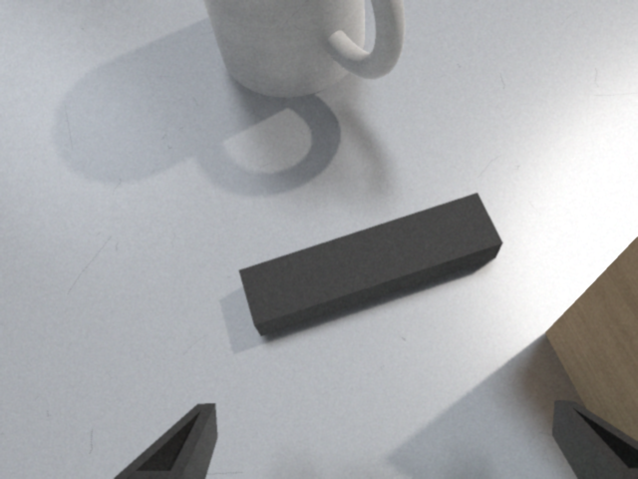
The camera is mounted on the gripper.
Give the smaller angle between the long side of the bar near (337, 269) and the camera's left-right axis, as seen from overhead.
around 18°
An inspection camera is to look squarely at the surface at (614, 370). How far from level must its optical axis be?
around 0°
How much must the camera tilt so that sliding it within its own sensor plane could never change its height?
around 25°
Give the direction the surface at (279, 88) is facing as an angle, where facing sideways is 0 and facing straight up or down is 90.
around 0°
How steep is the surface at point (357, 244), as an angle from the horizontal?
around 0°
